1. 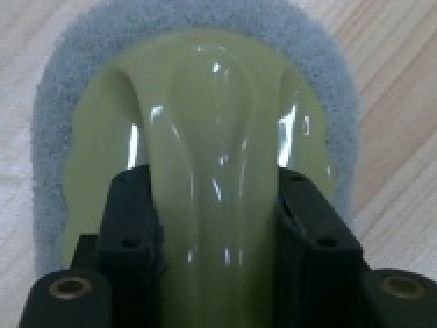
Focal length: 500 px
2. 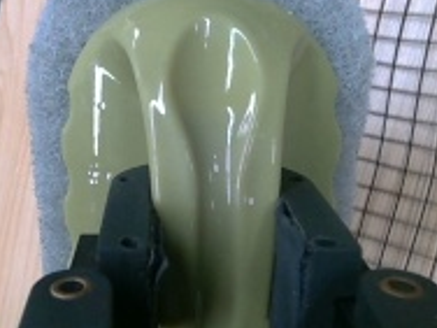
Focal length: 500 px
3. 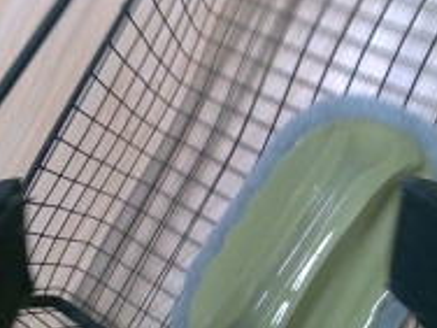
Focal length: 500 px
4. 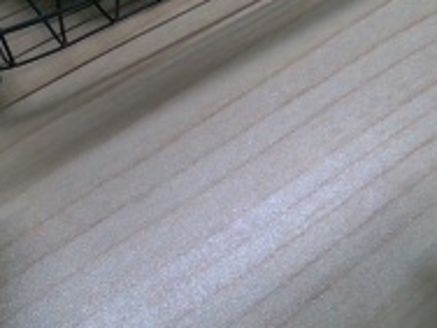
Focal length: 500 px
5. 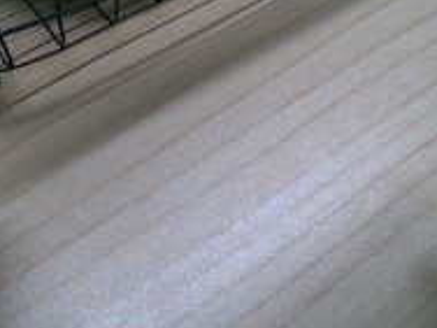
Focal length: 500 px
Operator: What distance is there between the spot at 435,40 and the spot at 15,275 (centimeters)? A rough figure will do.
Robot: 12 centimetres
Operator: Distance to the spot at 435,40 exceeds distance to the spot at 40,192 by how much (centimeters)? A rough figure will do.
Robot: 3 centimetres
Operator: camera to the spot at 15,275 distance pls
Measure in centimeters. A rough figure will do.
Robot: 10 centimetres
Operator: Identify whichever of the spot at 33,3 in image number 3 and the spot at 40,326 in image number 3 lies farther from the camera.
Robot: The spot at 33,3 in image number 3
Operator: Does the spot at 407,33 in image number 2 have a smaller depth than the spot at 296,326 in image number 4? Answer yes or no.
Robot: No
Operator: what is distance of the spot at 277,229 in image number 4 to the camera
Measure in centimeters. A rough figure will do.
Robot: 11 centimetres
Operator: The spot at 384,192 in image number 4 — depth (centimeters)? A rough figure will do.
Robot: 11 centimetres
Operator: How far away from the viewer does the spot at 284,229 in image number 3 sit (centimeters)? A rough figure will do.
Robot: 18 centimetres
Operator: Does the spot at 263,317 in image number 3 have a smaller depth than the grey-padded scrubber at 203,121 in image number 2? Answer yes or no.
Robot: No
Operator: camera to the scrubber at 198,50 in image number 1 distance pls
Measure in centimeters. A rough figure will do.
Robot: 9 centimetres
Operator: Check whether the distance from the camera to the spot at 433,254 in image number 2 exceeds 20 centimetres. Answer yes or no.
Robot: Yes
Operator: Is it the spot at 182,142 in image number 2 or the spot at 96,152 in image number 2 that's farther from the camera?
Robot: The spot at 96,152 in image number 2
